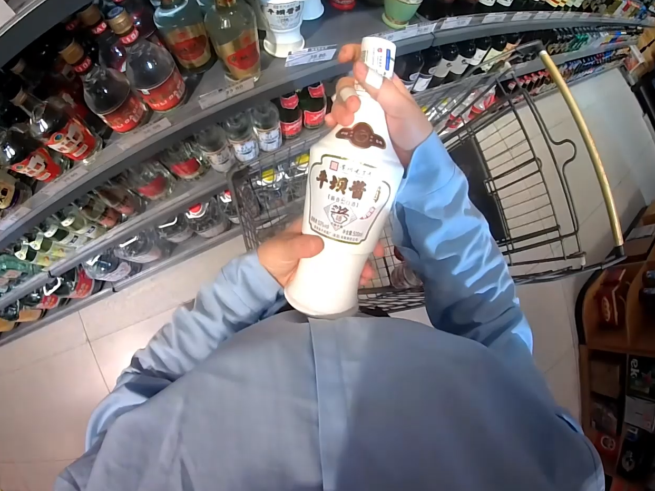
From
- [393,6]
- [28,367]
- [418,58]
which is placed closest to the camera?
[393,6]

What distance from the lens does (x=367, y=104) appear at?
0.841 ft

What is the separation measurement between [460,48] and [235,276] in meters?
0.888

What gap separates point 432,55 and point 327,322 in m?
0.792

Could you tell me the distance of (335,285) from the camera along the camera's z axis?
0.983 ft

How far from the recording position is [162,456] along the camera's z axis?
0.514 ft

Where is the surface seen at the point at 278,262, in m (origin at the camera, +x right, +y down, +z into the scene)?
(-0.048, 0.017, 0.318)

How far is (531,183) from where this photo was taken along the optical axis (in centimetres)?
61.1

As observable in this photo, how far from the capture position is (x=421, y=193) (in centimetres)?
29.7

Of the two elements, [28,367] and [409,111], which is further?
[28,367]

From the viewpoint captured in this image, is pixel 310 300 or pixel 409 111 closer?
pixel 409 111

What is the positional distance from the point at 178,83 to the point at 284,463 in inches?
21.03

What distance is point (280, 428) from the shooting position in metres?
0.196

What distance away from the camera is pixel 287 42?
49.4 centimetres

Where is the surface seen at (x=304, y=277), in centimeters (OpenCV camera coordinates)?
(-2.1, 3.0, 29.8)

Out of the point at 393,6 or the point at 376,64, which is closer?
the point at 376,64

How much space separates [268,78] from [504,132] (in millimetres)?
532

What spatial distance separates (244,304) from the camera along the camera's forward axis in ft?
1.102

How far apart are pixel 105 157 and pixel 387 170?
1.668 feet

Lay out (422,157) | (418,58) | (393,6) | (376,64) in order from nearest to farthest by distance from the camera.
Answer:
(376,64)
(422,157)
(393,6)
(418,58)

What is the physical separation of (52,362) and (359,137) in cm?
185.7

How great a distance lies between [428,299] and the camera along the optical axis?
0.363 metres

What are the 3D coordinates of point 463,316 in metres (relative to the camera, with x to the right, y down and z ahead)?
(0.153, 0.077, 0.330)
